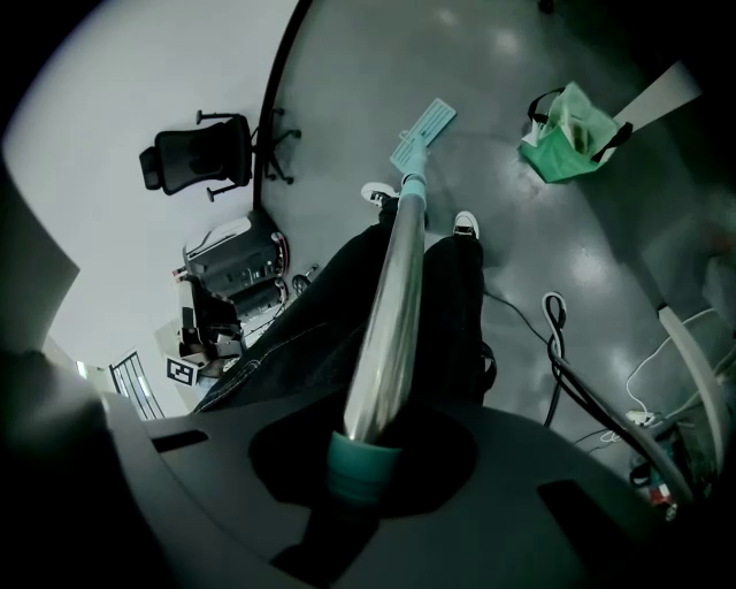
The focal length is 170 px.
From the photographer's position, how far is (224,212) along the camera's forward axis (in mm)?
1551

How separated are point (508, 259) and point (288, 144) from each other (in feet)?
5.771

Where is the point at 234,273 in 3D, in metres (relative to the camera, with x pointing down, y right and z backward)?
(-0.232, -1.411, -1.537)

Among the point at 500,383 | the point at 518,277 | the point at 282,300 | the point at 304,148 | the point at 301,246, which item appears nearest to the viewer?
the point at 518,277

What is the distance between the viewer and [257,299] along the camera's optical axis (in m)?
2.282

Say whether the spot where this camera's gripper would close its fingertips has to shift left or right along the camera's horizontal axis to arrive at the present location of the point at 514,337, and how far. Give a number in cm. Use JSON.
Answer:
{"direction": "right", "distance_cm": 71.6}

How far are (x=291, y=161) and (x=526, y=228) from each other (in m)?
1.670

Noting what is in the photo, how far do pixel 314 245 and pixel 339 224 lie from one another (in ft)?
1.422

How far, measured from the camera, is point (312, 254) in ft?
5.170

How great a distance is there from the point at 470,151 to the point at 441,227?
34.9 cm

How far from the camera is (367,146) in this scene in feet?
2.517

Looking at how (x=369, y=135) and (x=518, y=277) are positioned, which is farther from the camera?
(x=369, y=135)

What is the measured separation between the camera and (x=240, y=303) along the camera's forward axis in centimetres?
212.2

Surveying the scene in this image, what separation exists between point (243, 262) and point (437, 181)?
1.858 metres

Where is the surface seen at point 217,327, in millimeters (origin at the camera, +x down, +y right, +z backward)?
(60, -285, -263)

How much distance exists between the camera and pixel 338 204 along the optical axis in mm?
1086

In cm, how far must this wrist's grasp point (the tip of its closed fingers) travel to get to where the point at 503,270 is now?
80.0

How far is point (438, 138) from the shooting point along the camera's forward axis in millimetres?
556

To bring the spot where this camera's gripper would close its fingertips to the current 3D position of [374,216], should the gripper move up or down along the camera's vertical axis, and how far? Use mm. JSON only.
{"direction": "up", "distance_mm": 510}

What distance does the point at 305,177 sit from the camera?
116.5 centimetres

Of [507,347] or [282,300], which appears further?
[282,300]

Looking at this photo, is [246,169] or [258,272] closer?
[246,169]

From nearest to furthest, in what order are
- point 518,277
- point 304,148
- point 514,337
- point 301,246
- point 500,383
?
point 518,277 → point 514,337 → point 500,383 → point 304,148 → point 301,246

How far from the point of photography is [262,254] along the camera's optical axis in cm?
168.8

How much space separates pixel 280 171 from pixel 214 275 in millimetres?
1162

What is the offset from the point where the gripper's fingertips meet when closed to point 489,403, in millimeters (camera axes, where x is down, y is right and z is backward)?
(686, 827, -836)

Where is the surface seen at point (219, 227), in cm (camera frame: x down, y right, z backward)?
(-77.5, -170.6, -153.3)
